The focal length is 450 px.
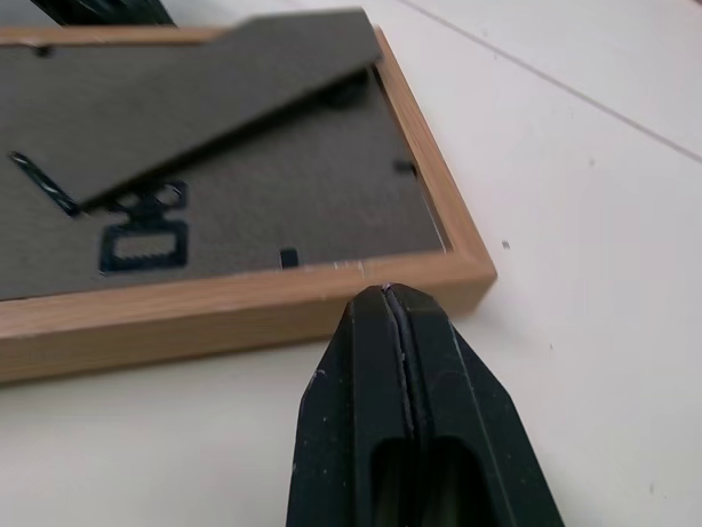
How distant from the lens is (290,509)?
0.053m

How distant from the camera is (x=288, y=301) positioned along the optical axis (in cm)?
10.5

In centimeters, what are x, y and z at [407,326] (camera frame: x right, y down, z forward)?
(0.9, 1.0, 7.2)

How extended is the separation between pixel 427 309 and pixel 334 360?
0.018 metres

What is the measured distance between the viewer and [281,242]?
116 mm

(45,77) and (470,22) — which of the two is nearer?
(45,77)

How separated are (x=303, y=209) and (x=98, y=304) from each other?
0.056 metres

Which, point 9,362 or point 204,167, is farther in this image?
point 204,167

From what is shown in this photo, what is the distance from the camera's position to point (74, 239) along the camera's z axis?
0.108m

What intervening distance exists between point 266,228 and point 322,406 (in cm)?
6.5

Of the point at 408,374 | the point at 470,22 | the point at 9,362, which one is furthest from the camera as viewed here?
the point at 470,22

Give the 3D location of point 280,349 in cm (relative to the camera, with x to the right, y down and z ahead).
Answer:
(-1.8, 2.2, 11.4)

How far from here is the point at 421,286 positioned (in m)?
0.110

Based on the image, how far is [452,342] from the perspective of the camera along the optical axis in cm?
7.0

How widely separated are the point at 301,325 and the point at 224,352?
2.1 cm

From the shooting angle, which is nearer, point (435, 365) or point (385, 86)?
point (435, 365)

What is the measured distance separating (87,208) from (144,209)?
0.047 ft

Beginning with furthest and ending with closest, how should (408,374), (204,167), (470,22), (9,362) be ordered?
1. (470,22)
2. (204,167)
3. (9,362)
4. (408,374)

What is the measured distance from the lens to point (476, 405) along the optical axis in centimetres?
6.2

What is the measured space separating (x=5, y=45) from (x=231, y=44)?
0.080m

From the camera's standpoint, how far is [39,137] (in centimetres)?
13.0

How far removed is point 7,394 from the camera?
10.0 centimetres

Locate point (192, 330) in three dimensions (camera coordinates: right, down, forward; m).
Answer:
(-0.036, 0.016, 0.103)
